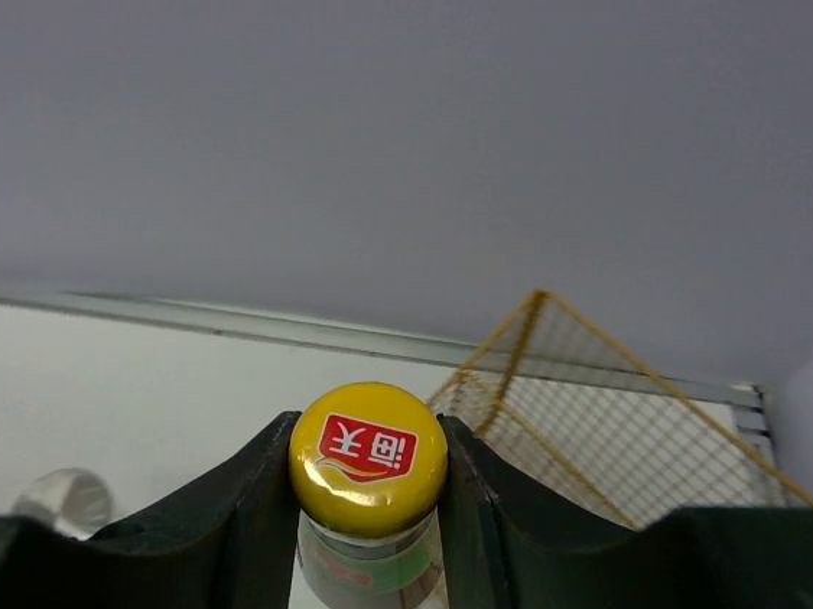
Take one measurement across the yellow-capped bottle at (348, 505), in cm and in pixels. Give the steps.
True span ≈ 2.6 cm
Edges: (302, 505), (433, 505)
Span in pixels = 433 - 302 = 131 px
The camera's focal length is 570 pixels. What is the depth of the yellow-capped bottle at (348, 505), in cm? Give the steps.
Depth = focal length · true span / span in pixels = 570 · 2.6 / 131 = 11.3 cm
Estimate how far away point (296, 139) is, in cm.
48.1
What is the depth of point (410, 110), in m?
0.442
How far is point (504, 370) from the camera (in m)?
0.486
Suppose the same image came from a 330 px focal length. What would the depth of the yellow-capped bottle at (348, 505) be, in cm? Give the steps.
Depth = focal length · true span / span in pixels = 330 · 2.6 / 131 = 6.5 cm
